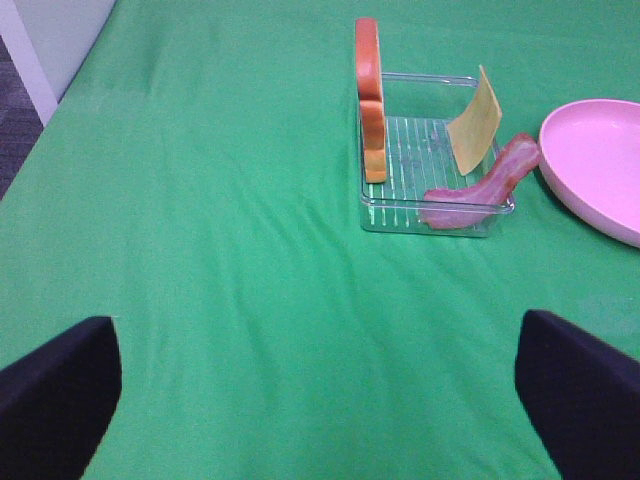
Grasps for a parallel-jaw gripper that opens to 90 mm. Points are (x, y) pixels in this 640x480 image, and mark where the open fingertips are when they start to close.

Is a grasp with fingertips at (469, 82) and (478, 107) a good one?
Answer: No

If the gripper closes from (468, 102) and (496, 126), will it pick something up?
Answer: No

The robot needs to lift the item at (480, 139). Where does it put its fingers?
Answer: [[463, 86], [497, 142]]

